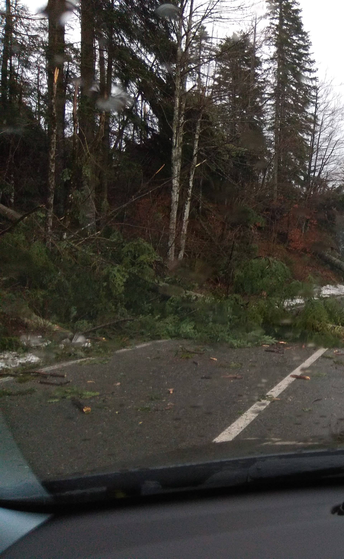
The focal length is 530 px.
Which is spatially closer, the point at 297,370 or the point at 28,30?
the point at 297,370

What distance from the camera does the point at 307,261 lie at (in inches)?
987

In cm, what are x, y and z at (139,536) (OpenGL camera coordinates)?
(-14, -108, -224)

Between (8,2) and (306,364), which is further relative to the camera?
(8,2)

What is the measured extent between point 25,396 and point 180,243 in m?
12.0

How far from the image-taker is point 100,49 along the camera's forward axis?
17.3 metres

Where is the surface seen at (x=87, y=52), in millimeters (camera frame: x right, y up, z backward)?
(-2614, 7026, -16547)

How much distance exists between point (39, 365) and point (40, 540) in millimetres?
5515

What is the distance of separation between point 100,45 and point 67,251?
9.56 meters

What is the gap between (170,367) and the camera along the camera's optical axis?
25.8ft

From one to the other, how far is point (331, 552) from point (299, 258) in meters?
23.8

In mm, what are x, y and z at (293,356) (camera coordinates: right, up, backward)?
(2030, -1277, -8898)

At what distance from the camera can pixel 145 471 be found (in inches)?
109

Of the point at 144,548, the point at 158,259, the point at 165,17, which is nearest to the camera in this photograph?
the point at 144,548

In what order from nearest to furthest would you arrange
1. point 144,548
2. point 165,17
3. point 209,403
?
1. point 144,548
2. point 209,403
3. point 165,17

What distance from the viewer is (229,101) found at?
18.7 meters

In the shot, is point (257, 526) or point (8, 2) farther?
point (8, 2)

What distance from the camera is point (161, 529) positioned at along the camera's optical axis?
7.55ft

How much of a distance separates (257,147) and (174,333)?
13.1 m

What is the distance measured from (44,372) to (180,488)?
4.92 meters

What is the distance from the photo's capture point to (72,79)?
1647 centimetres

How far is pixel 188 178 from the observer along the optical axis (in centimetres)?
1891

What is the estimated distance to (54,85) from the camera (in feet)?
41.2
